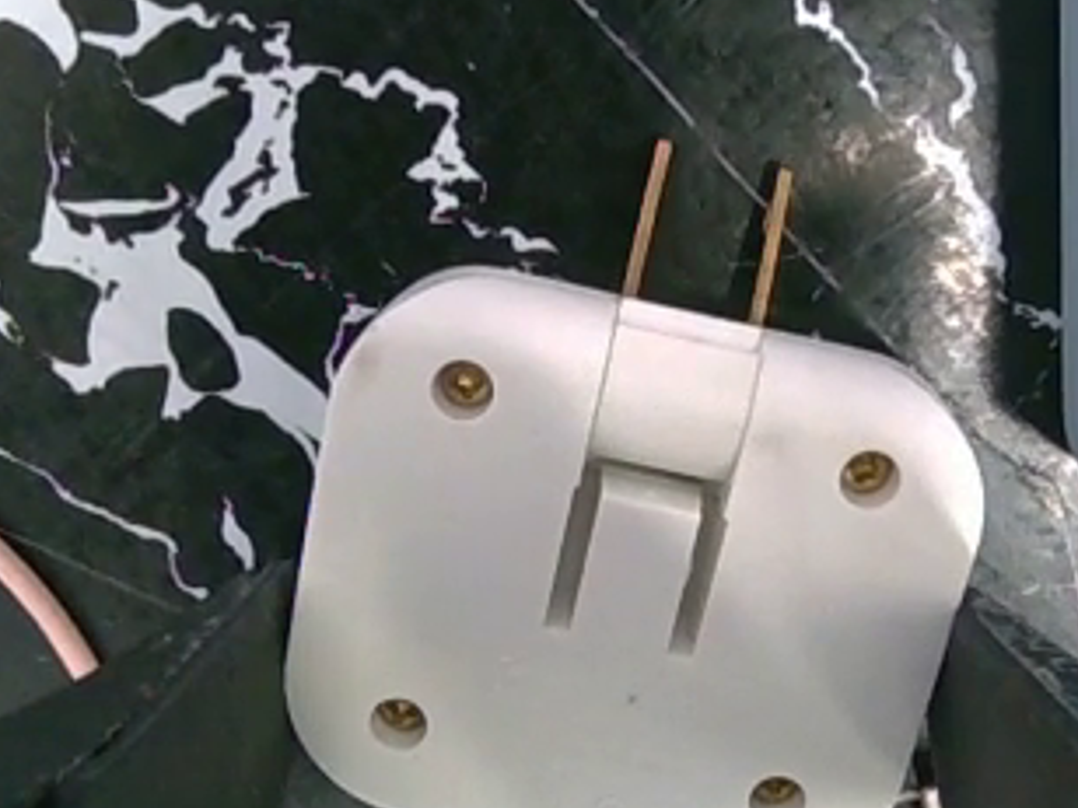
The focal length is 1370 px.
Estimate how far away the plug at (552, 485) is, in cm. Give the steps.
True span ≈ 6.4 cm
Edges: (322, 439), (967, 568)
Span in pixels = sqrt((967 - 322)^2 + (568 - 439)^2) = 658 px
Distance from the camera = focal length * true span / span in pixels = 1370 * 6.4 / 658 = 13.3 cm
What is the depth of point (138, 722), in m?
0.098
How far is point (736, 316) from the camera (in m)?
0.145
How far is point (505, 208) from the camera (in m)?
0.142
